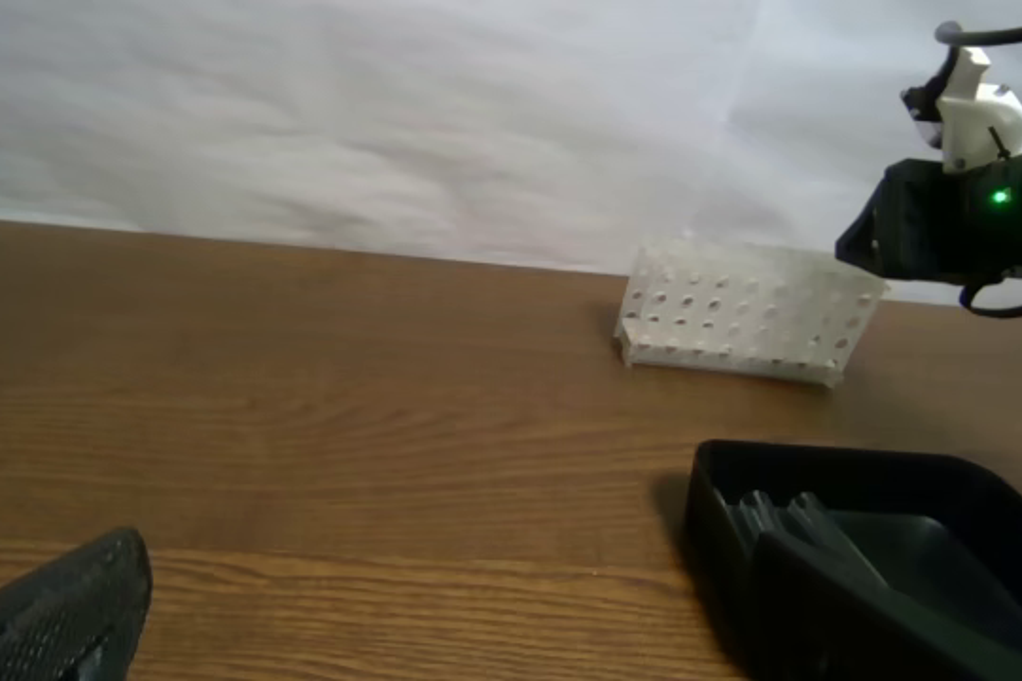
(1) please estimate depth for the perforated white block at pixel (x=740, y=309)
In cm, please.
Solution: 46.5 cm
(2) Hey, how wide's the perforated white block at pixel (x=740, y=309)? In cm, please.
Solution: 10.1 cm
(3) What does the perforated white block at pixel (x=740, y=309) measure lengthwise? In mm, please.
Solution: 191 mm
